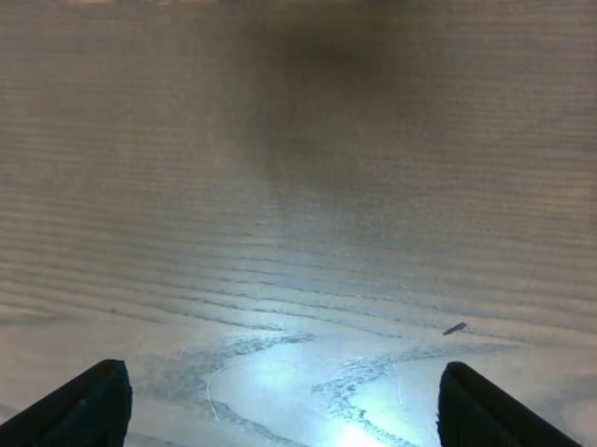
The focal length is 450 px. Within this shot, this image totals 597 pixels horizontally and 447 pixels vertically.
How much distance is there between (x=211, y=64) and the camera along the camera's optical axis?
242 mm

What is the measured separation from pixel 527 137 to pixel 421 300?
0.102 metres

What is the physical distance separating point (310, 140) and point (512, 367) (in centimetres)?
16.5

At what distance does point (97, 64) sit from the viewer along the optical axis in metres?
0.245

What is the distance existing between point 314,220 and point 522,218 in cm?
11.0

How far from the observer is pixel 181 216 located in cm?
24.8

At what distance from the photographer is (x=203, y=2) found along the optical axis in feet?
0.787

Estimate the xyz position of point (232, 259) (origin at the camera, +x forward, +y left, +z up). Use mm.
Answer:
(248, 38, -20)

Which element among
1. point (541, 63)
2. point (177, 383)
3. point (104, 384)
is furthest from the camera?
point (177, 383)

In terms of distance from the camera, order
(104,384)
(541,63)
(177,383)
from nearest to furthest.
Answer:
(104,384), (541,63), (177,383)

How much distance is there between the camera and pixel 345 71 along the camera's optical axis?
0.239 m

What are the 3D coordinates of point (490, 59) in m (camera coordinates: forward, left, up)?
(0.235, -0.099, 0.085)

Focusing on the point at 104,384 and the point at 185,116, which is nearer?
the point at 104,384

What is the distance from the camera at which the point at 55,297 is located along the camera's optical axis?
0.255 metres

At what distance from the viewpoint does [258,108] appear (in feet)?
0.794

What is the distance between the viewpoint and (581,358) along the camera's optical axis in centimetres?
24.2

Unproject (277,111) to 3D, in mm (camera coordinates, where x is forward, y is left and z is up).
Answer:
(242, 12, 61)

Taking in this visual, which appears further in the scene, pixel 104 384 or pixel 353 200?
pixel 353 200

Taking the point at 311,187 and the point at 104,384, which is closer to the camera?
the point at 104,384

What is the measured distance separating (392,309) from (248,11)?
0.589 ft

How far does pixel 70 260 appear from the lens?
253 mm

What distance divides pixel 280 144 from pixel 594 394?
0.217m

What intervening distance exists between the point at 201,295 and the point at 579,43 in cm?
23.9
